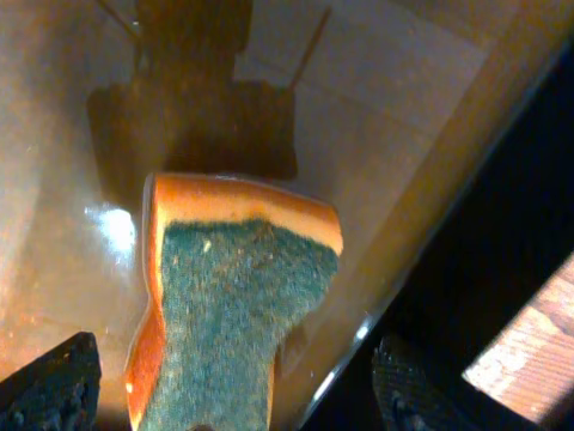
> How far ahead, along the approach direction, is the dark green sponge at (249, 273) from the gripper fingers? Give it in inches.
0.6
